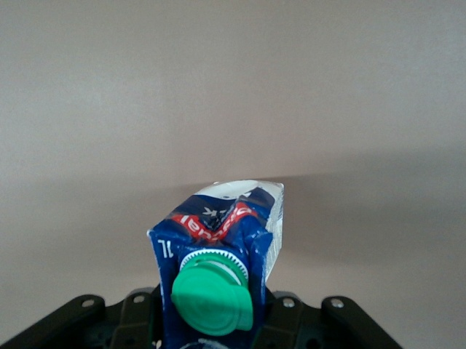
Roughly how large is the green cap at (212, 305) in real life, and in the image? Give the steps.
Real size ≈ 3.0 cm
Opposite edges: (202, 253), (218, 335)
Size in the image = √((218 − 202)² + (335 − 253)²) = 84 px
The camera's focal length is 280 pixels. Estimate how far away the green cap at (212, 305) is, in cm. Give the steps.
Depth = focal length × real size / size in the image = 280 × 3.0 / 84 = 10.0 cm
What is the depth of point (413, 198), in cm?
30.9
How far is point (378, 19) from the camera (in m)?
0.279
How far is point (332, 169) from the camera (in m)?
0.312
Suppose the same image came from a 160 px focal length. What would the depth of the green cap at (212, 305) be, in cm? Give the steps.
Depth = focal length × real size / size in the image = 160 × 3.0 / 84 = 5.7 cm
